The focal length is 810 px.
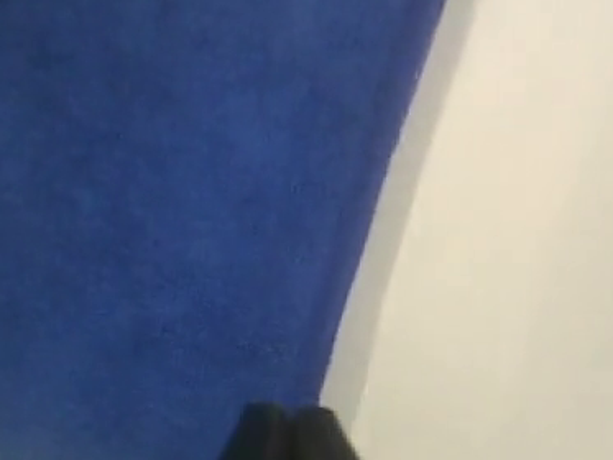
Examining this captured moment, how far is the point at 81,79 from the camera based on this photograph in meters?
0.143

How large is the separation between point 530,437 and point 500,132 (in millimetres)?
60

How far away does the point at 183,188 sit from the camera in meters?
0.145

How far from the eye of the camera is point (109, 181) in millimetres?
145

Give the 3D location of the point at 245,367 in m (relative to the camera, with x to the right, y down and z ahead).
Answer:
(-0.011, 0.025, 0.149)

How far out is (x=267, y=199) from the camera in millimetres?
146

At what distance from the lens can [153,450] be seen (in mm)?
150

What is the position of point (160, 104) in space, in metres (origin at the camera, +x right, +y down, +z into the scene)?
(-0.026, -0.022, 0.144)

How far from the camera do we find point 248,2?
14.2cm

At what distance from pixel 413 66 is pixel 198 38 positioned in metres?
0.039

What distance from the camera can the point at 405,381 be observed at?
15.8 centimetres

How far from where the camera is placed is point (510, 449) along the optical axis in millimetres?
160

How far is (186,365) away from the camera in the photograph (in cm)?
14.8

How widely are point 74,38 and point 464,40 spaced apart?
7.0 centimetres

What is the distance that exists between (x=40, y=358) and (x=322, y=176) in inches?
2.43

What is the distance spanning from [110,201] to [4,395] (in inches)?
1.63

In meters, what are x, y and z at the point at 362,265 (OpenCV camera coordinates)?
(0.011, 0.007, 0.155)

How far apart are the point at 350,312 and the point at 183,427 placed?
0.038 meters
